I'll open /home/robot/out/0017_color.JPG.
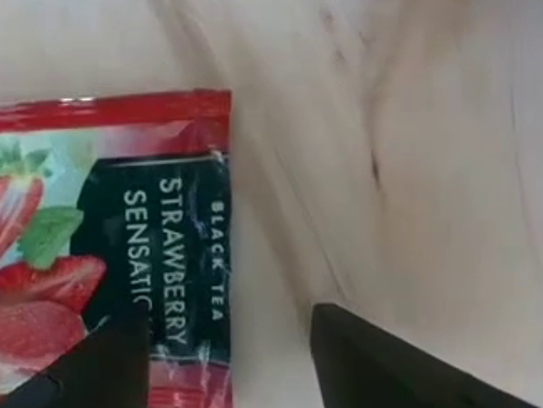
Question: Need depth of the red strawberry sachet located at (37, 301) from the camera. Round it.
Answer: 0.10 m

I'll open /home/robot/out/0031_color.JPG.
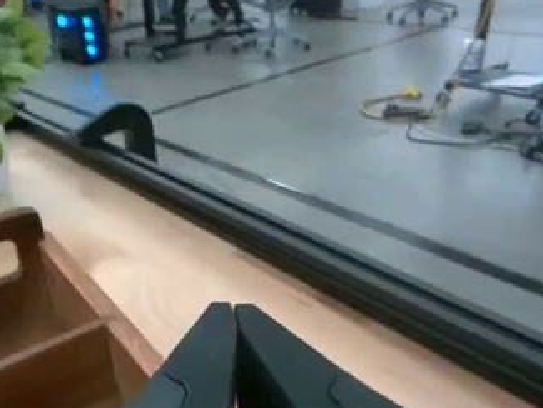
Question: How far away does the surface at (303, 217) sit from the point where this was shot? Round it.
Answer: 2.17 m

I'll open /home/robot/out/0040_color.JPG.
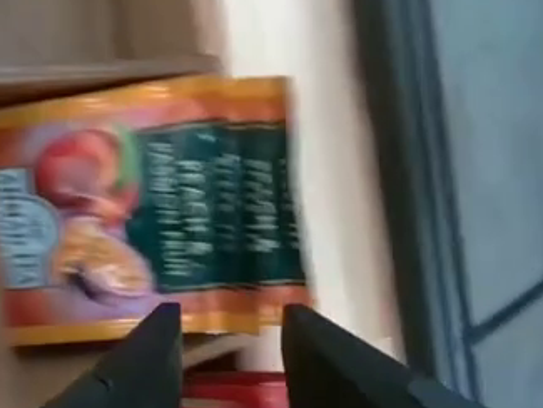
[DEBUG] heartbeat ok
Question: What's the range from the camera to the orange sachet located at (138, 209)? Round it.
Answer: 0.13 m

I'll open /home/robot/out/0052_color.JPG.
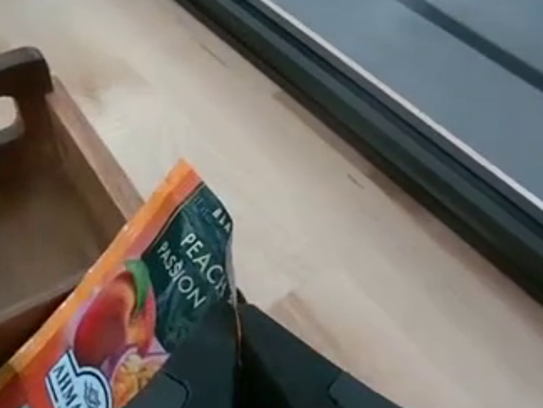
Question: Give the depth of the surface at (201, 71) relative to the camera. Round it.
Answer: 0.28 m

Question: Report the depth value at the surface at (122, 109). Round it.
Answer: 0.26 m

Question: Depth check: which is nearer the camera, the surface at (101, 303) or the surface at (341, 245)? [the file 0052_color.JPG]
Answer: the surface at (101, 303)

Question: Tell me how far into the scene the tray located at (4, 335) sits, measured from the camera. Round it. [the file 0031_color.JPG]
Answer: 0.24 m

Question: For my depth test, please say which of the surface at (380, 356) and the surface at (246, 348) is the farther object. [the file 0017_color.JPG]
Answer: the surface at (246, 348)

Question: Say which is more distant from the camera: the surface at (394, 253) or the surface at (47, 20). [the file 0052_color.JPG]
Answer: the surface at (47, 20)

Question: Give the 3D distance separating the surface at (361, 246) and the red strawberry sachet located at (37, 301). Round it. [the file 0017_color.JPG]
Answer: 0.07 m

